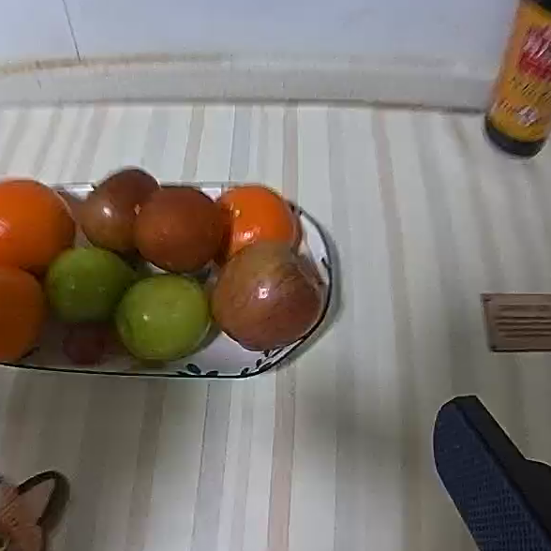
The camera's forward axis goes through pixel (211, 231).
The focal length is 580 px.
pos of the big reddish apple relative to cam, x right, y down, z forward, in millimetres
=> (33, 31, 327)
